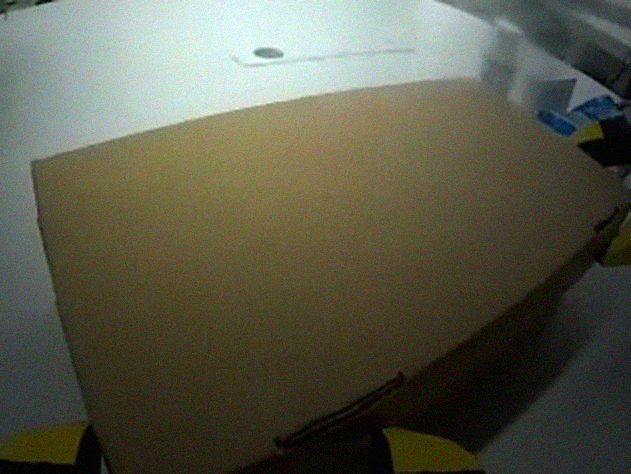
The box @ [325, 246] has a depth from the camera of 0.14m.
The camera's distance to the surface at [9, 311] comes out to 0.20m.
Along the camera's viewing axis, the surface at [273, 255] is 0.13m out.
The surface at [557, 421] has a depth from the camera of 0.21m.
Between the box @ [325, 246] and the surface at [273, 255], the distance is 0.02m.
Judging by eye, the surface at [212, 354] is 0.11m from the camera.
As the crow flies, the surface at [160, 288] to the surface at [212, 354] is 0.03m.
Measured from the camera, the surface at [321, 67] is 0.51m away.
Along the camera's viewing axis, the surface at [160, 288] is 0.12m out.
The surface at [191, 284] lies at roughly 0.12m from the camera.
